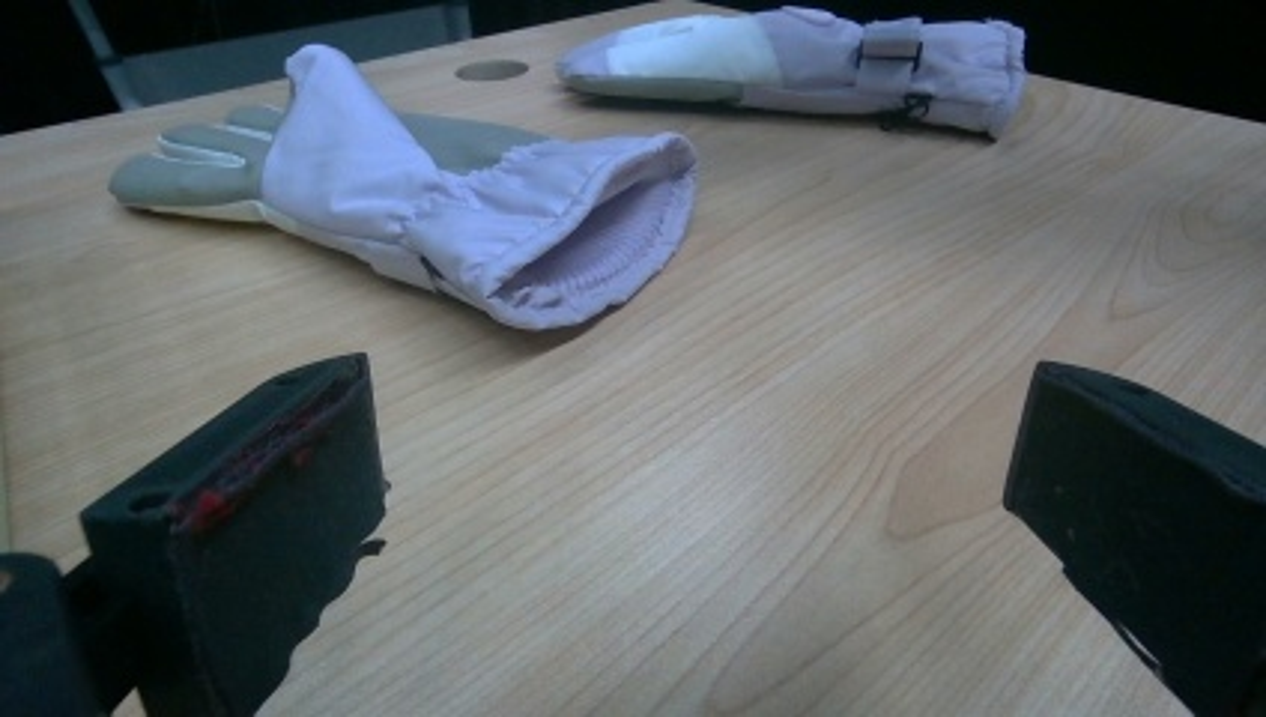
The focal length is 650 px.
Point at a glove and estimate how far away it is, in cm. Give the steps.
Pixel: (792, 61)
Edge pixels: (605, 37), (1023, 81)
Apparent size = √((1023 − 605)² + (81 − 37)²) = 420 px
Real size ≈ 22.2 cm
Depth = focal length × real size / apparent size = 650 × 22.2 / 420 = 34.4 cm
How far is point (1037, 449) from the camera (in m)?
0.085
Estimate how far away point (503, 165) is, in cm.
23.6
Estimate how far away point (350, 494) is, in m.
0.081
